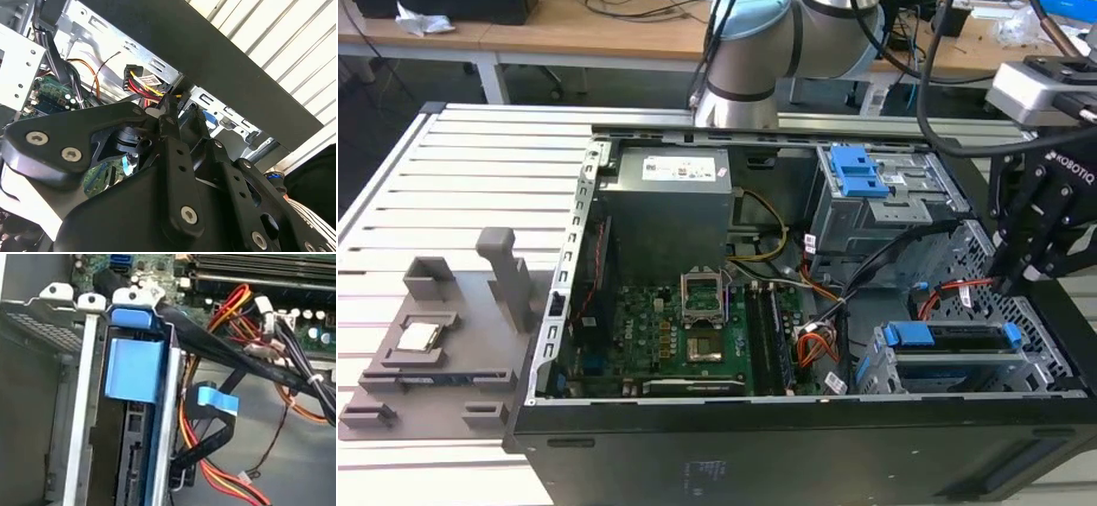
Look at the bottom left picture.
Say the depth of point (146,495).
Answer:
191mm
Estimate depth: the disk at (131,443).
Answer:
188mm
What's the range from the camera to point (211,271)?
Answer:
325mm
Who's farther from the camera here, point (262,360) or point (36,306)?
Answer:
Point (262,360)
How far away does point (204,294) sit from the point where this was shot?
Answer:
328mm
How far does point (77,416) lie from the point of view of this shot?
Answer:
189mm
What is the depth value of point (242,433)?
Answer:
334mm
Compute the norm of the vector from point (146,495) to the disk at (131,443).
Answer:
25mm
